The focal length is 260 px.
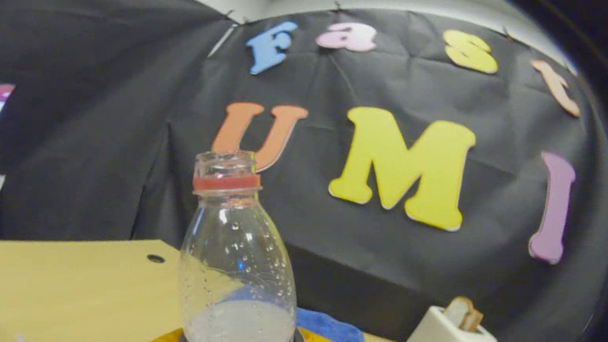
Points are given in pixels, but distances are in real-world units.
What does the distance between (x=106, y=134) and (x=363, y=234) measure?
1.071 metres

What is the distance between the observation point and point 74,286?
0.973ft

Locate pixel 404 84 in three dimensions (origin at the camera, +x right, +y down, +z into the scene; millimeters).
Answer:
(338, -330, 737)

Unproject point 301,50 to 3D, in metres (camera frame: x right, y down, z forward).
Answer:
(0.024, -0.613, 1.005)

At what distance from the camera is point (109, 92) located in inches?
31.91

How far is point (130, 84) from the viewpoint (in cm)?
89.3

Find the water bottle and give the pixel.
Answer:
(236, 300)

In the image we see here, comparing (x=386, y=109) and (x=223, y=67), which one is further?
(x=223, y=67)

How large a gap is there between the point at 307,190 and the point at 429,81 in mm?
587

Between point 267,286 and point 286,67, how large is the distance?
105.4 cm

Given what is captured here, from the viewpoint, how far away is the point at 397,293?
51.0 cm

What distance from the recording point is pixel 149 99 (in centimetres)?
99.2

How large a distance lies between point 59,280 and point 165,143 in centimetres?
88.5

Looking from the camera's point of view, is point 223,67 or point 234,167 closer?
point 234,167

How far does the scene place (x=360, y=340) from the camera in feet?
1.466

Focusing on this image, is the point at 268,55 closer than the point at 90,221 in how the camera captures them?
No

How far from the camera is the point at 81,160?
2.419 ft

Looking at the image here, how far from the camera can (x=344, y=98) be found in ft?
2.625
